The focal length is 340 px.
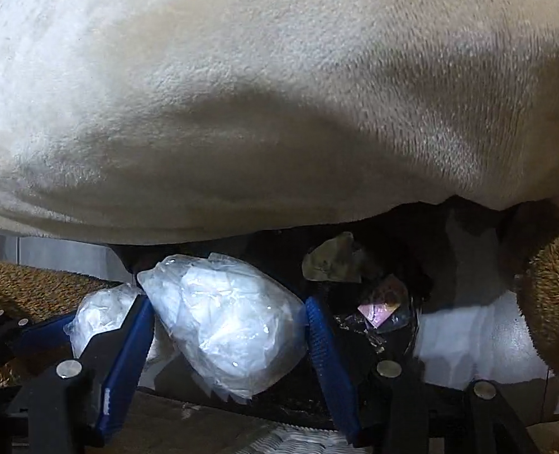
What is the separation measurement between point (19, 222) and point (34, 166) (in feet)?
0.315

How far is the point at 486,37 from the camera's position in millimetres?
71

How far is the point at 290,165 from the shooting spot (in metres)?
0.133

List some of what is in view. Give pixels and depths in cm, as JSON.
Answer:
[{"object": "black bin", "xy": [387, 335], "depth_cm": 42.0}]

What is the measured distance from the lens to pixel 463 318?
0.439 meters

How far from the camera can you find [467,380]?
41.8cm

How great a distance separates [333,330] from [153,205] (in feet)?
0.398

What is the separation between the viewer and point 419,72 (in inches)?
3.33

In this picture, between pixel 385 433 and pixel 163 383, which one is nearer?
pixel 385 433

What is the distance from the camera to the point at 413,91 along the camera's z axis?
0.091 meters

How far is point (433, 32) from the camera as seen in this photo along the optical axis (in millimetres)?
76

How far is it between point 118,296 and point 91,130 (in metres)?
0.087

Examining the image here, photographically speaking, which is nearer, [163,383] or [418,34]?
[418,34]

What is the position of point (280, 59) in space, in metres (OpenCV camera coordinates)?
(0.002, -0.047, 0.088)

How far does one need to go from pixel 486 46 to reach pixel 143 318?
13.3cm

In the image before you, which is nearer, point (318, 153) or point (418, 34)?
point (418, 34)

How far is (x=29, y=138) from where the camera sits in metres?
0.126

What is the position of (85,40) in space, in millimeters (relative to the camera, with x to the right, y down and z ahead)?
(-76, -77, 108)
